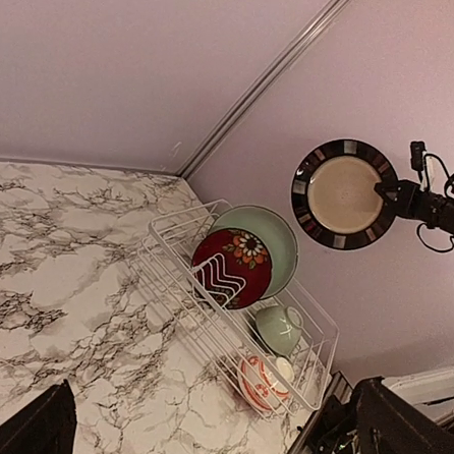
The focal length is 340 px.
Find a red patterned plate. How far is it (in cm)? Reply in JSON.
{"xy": [247, 260], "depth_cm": 65.6}
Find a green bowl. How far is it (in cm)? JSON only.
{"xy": [253, 219], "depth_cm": 68.8}
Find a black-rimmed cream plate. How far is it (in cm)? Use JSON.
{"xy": [340, 211], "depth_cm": 66.0}
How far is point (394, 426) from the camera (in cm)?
6.9
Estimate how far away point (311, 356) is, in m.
0.797
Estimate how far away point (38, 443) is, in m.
0.069
